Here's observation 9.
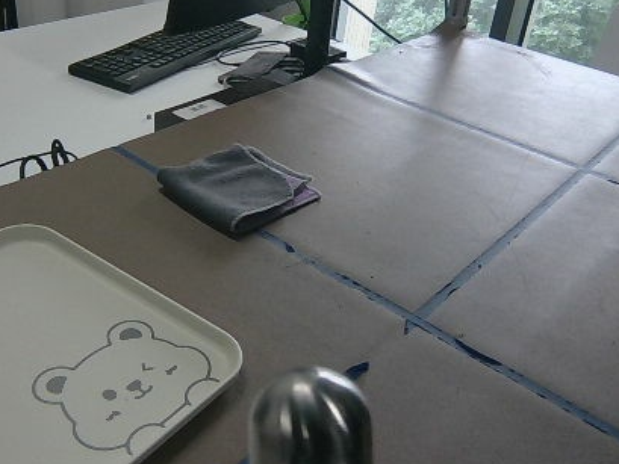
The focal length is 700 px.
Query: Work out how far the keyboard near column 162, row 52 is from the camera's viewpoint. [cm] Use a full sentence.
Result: The keyboard near column 162, row 52 appears at a camera distance of 128.7 cm.
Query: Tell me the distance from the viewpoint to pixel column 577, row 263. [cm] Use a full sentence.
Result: Judging by eye, pixel column 577, row 263 is 69.1 cm from the camera.
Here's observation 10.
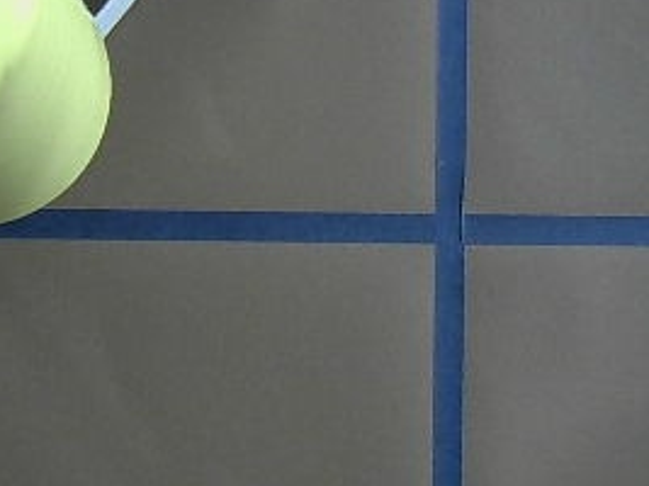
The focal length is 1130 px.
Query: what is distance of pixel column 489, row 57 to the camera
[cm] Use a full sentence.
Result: Relative to the camera, pixel column 489, row 57 sits at a depth of 37.2 cm.
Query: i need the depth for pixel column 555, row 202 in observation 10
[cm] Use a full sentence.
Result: Pixel column 555, row 202 in observation 10 lies at roughly 36.9 cm from the camera.
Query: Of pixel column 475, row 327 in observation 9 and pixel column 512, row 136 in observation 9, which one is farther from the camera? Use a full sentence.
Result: Of pixel column 512, row 136 in observation 9 and pixel column 475, row 327 in observation 9, the more remote from the camera is pixel column 512, row 136 in observation 9.
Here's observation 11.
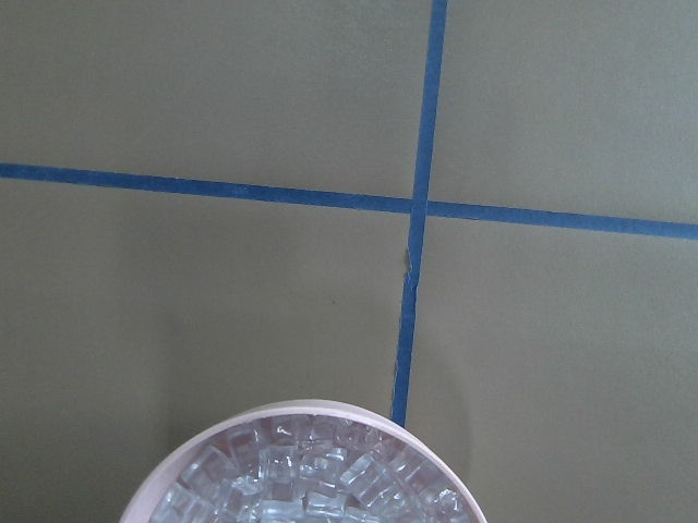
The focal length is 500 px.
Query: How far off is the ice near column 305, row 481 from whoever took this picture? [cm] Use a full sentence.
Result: The distance between the lens and the ice near column 305, row 481 is 29.3 cm.
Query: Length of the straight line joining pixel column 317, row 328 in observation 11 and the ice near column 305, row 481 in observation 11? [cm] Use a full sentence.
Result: A string stretched from pixel column 317, row 328 in observation 11 to the ice near column 305, row 481 in observation 11 would measure 9.7 cm.
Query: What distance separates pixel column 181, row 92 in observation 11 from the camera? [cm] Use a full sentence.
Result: Seen from the camera, pixel column 181, row 92 in observation 11 lies at a depth of 33.8 cm.
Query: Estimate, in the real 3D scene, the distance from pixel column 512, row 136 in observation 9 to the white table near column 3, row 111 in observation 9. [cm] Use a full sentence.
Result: The actual distance between pixel column 512, row 136 in observation 9 and the white table near column 3, row 111 in observation 9 is close to 74.6 cm.
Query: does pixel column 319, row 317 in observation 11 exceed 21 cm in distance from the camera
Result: yep
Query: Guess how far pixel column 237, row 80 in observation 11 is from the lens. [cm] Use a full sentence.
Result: From the lens, pixel column 237, row 80 in observation 11 is about 33.7 cm away.
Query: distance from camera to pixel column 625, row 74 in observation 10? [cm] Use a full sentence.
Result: Judging by eye, pixel column 625, row 74 in observation 10 is 36.9 cm from the camera.
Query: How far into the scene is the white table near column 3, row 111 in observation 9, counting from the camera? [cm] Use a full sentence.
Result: The range from the camera to the white table near column 3, row 111 in observation 9 is 105.1 cm.
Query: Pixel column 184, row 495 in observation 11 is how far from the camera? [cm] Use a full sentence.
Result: The distance from the camera to pixel column 184, row 495 in observation 11 comes out to 28.5 cm.
